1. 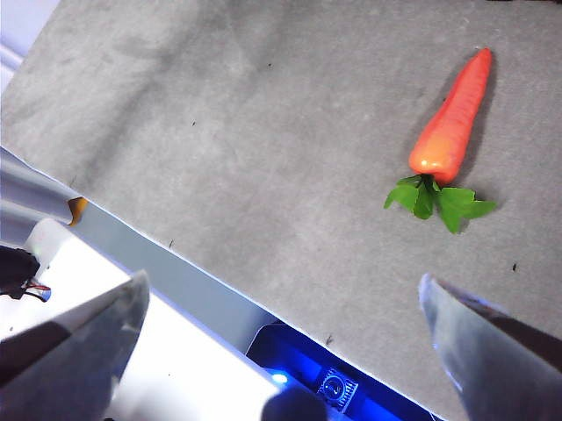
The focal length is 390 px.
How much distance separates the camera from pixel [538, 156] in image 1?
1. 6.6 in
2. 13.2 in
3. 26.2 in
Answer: 2
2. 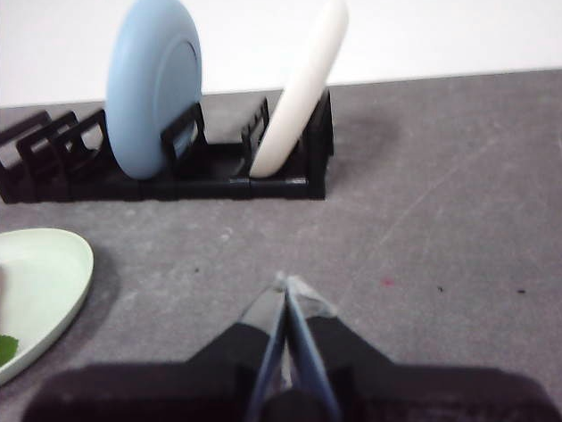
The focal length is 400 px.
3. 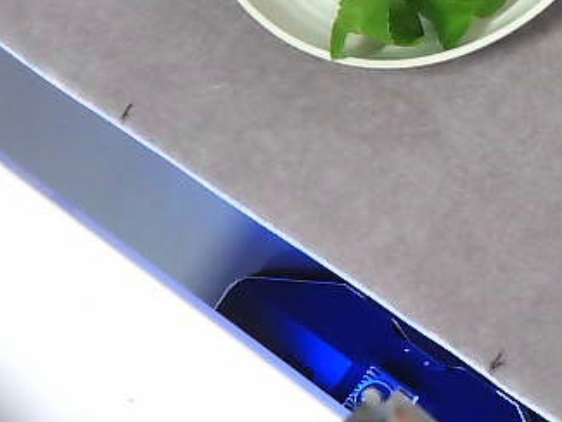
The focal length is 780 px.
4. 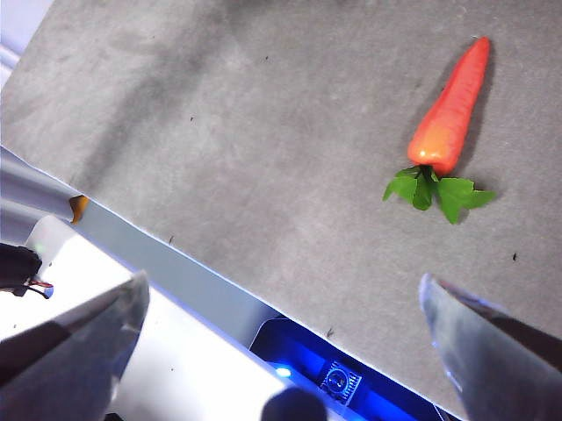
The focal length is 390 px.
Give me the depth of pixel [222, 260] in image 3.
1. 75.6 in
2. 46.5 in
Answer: 2
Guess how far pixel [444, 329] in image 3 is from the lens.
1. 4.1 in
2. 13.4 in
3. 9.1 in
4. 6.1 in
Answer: 2
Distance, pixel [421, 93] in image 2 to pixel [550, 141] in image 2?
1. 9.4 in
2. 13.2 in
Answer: 1
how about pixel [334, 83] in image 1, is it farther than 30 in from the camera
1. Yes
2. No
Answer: 2
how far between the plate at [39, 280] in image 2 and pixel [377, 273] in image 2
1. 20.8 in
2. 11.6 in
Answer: 2
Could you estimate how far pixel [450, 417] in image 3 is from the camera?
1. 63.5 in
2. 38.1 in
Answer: 2
